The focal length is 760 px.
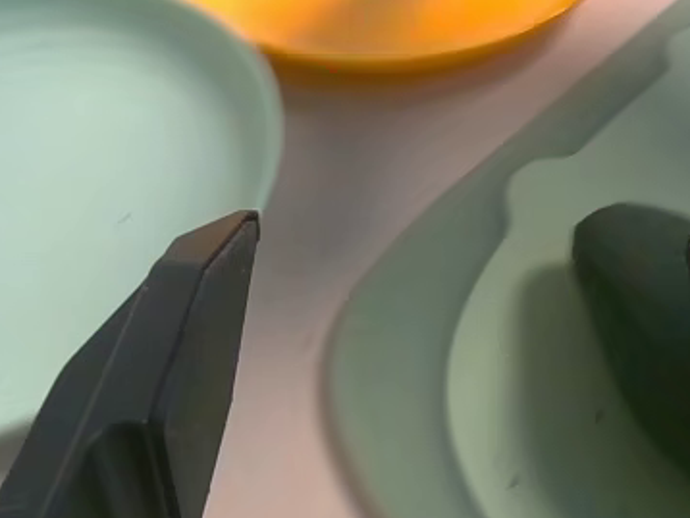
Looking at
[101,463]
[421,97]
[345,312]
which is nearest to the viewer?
[101,463]

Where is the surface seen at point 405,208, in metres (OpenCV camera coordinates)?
(0.021, -0.018, 0.262)

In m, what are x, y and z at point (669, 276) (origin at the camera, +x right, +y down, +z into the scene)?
(0.076, 0.004, 0.173)

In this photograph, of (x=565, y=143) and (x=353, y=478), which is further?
(x=565, y=143)

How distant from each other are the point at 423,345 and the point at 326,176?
0.255 feet

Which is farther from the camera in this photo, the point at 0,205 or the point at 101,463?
the point at 0,205

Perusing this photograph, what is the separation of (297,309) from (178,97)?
0.109 m

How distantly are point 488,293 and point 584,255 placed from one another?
4.4 cm

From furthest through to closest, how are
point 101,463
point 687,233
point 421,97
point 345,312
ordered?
point 421,97 > point 345,312 > point 687,233 > point 101,463

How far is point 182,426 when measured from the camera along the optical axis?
90 mm

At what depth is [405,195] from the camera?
0.870ft

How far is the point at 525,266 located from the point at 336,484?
3.47 inches

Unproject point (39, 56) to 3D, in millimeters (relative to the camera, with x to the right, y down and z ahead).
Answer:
(-123, -82, 312)

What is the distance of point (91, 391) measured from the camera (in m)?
0.085

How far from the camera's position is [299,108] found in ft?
0.970

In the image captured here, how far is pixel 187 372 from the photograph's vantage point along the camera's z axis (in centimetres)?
9.3

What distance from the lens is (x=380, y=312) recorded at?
0.239 m

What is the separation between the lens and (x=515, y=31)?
284 mm

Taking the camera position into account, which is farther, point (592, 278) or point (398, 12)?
point (398, 12)

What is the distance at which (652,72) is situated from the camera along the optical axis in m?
0.285

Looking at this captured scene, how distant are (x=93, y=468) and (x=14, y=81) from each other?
26.8 centimetres

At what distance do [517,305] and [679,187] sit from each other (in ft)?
0.247

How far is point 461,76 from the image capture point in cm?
29.6
